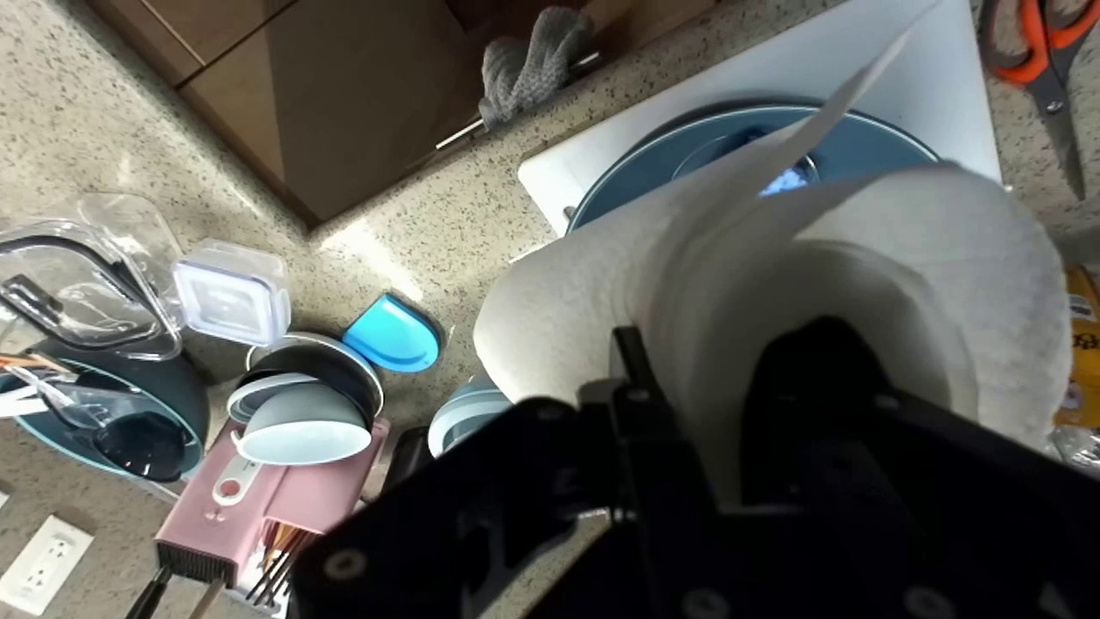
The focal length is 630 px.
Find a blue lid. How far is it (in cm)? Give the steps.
Location: (391, 336)
Opposite edges: (362, 314), (432, 363)
Apparent size = √((432 − 362)² + (363 − 314)²) = 85 px
Physical size ≈ 10.2 cm
Depth = focal length × physical size ÷ apparent size = 630 × 10.2 ÷ 85 = 75.6 cm
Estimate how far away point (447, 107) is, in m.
1.005
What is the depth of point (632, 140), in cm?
54.5
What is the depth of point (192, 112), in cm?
63.0
